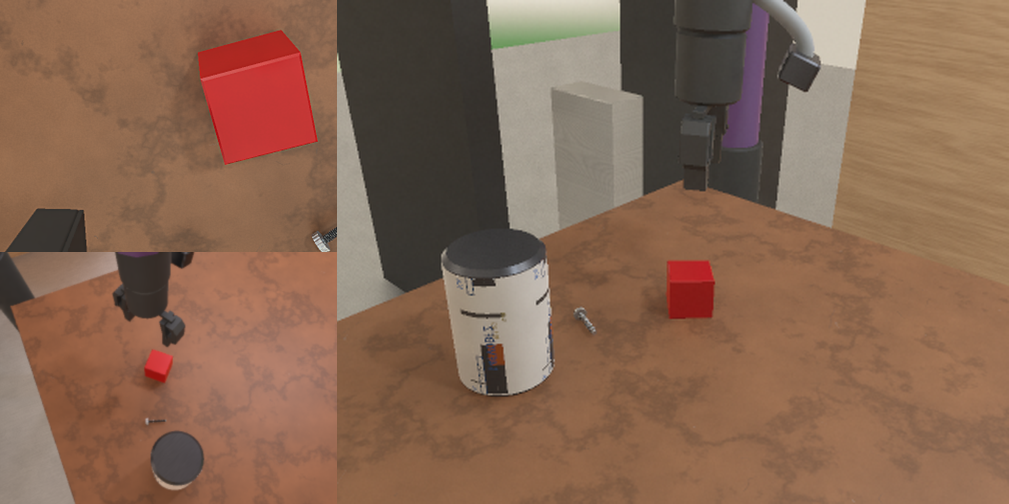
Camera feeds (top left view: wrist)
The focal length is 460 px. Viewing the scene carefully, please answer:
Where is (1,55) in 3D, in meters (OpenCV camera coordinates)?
(-0.077, -0.033, 0.216)

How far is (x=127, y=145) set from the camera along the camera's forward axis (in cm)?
23.4

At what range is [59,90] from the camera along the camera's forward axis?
22.2cm

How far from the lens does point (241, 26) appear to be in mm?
206

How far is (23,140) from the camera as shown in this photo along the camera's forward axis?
234 millimetres

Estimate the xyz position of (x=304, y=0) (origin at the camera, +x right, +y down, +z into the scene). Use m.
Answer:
(0.061, -0.057, 0.200)

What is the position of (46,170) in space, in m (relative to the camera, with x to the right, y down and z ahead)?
(-0.062, 0.022, 0.241)

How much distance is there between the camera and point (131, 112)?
8.90 inches

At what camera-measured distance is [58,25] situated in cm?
20.9

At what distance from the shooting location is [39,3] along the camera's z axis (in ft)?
0.673

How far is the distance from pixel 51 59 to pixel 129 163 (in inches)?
2.54

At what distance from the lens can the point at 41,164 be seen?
240 mm

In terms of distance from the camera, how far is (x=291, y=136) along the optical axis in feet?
0.607
